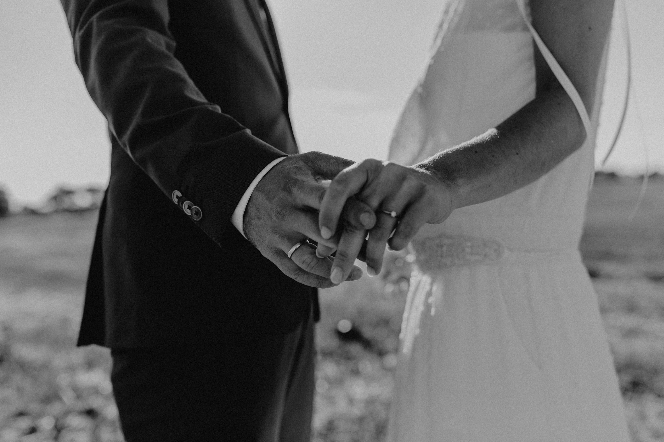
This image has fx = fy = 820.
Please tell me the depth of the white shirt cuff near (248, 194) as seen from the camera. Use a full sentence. The white shirt cuff near (248, 194) sits 822 mm from the camera.
